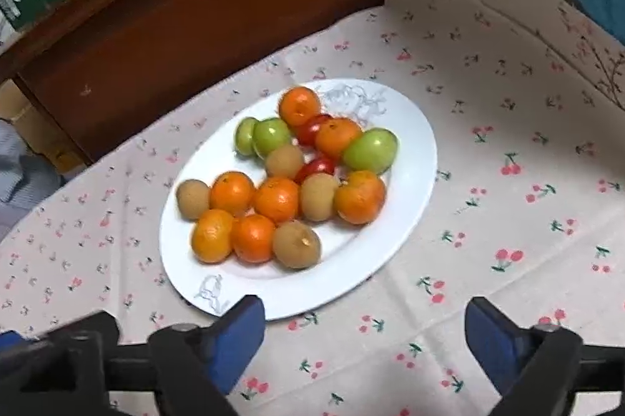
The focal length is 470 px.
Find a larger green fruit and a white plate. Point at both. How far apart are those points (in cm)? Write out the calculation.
Larger green fruit: at (374, 151), depth ≈ 28.3 cm
White plate: at (353, 253), depth ≈ 26.1 cm
Gap in the image plane ≈ 6.0 cm
Depth gap = 28.3 − 26.1 = 2.2 cm
Straight-line distance = √(gap in the image plane² + depth gap²) = √(6.0² + 2.2²) = 6.4 cm
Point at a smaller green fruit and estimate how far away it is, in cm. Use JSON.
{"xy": [245, 132], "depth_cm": 34.1}
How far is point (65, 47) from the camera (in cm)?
38.2
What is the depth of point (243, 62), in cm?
45.7
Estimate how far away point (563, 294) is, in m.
0.211
